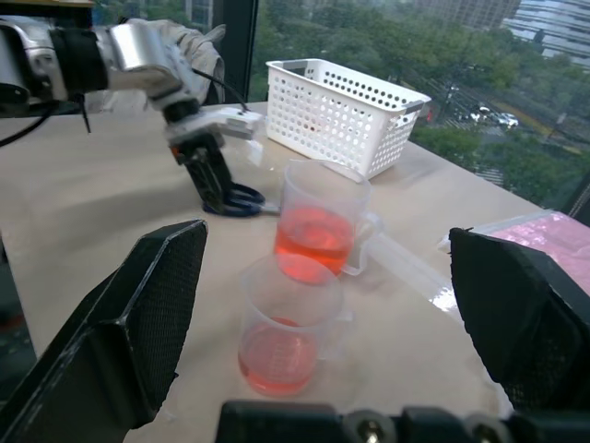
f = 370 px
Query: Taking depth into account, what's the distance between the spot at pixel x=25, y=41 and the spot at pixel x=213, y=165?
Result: Roughly 7.4 in in a straight line.
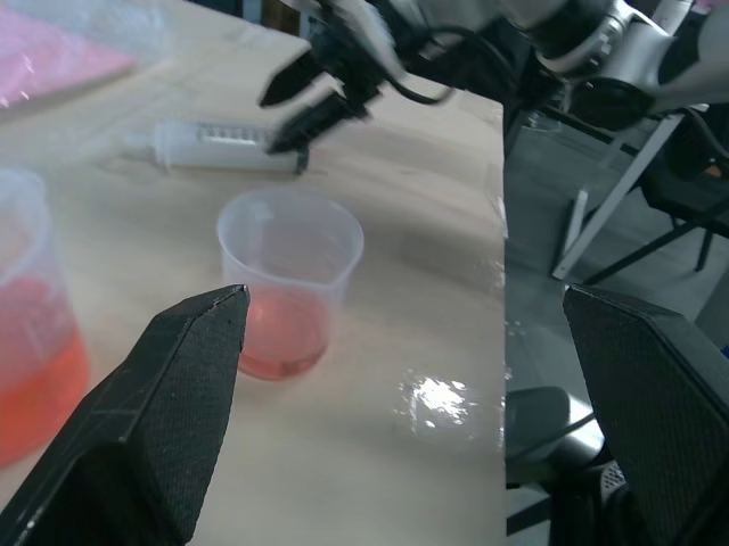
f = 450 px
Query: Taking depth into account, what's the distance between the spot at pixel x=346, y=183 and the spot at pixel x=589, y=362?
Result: Roughly 14.1 in in a straight line.
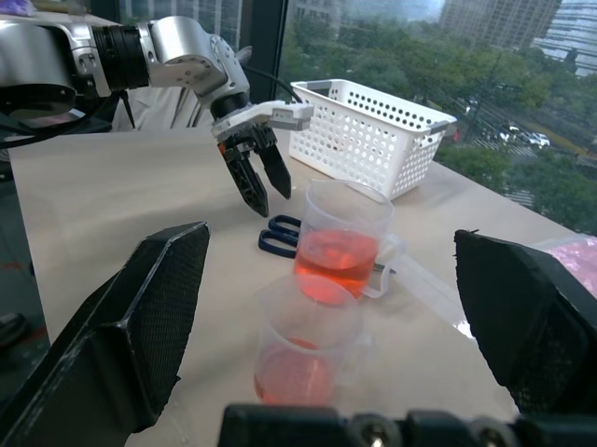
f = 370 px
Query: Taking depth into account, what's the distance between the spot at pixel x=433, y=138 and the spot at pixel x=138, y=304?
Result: Roughly 22.5 in in a straight line.
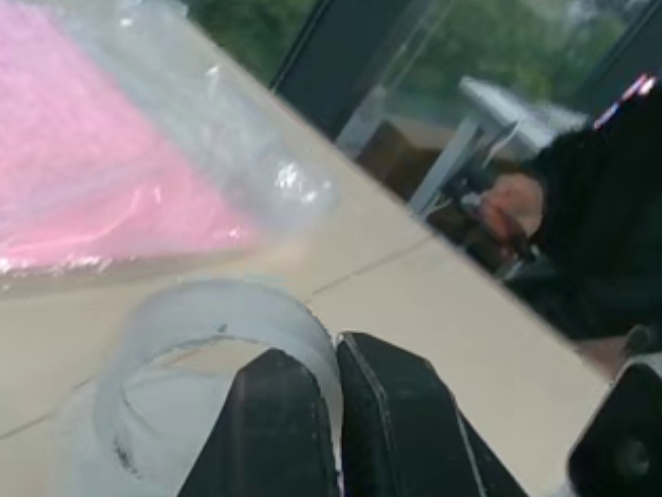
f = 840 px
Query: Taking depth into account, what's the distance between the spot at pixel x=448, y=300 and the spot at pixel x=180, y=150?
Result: Roughly 10.8 in in a straight line.
